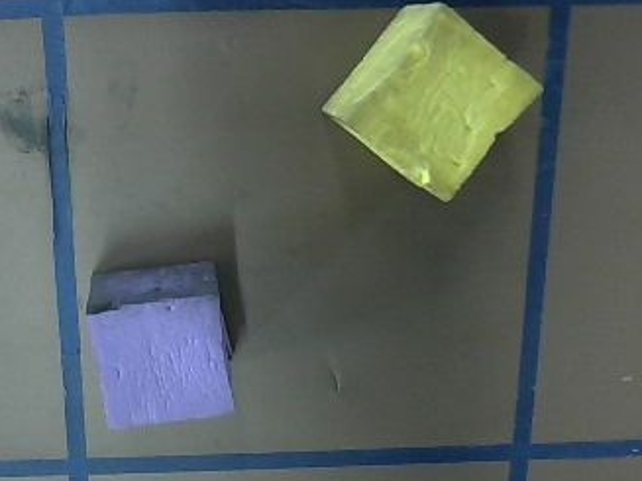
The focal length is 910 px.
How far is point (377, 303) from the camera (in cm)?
46.6
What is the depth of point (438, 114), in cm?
38.3
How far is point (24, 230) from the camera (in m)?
0.449
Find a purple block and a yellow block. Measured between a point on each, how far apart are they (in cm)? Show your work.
Purple block: at (161, 350), depth ≈ 40.6 cm
Yellow block: at (432, 101), depth ≈ 38.1 cm
Offset in the image plane ≈ 15.7 cm
Depth offset = 40.6 − 38.1 = 2.5 cm
Total distance = √(offset in the image plane² + depth offset²) = √(15.7² + 2.5²) = 15.9 cm
